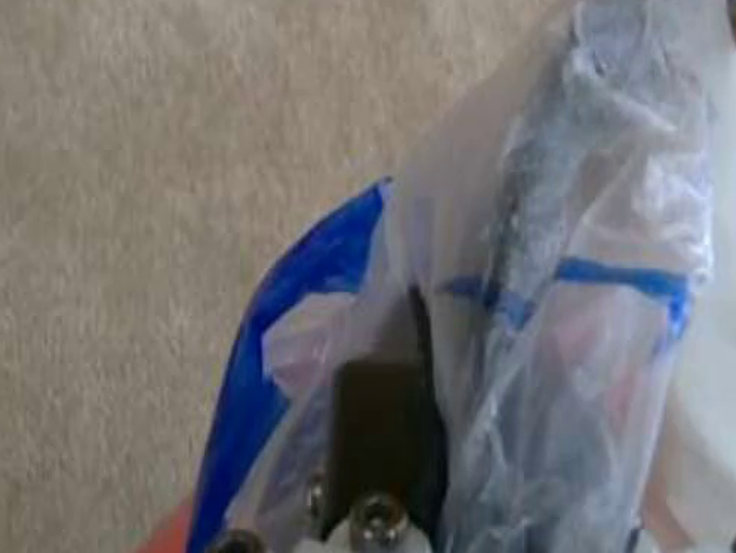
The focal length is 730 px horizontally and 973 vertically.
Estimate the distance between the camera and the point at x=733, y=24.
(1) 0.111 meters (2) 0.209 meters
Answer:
1
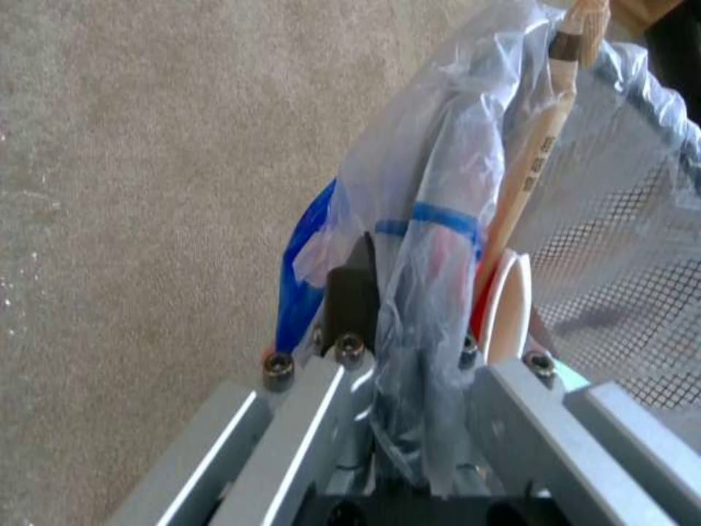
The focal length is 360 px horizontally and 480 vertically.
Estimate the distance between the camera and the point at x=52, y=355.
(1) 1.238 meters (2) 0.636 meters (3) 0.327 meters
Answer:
3
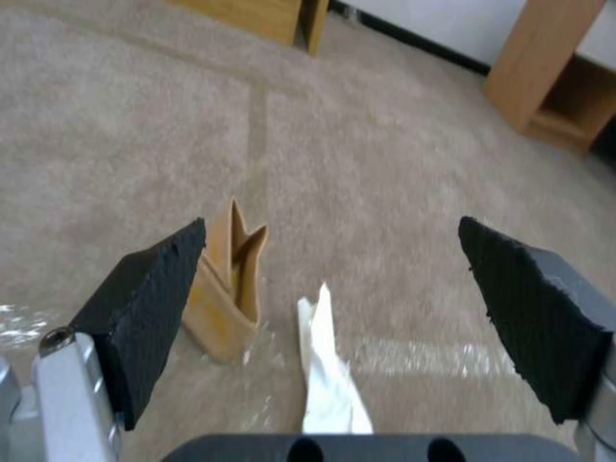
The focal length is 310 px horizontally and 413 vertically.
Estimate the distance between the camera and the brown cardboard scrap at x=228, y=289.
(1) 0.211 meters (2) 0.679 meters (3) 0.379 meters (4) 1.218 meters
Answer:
3
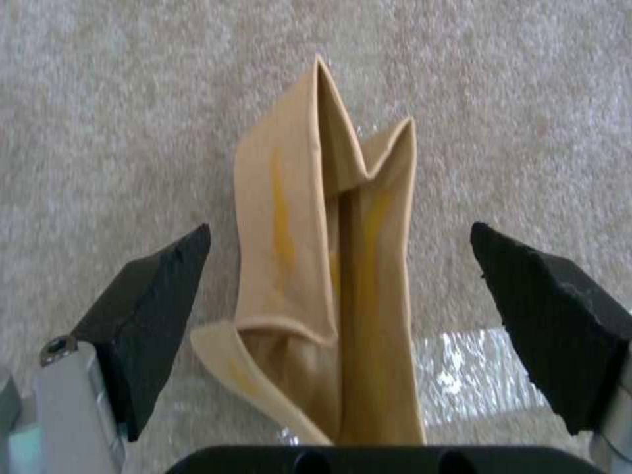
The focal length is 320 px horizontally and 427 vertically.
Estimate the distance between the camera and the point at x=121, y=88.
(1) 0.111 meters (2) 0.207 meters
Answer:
2
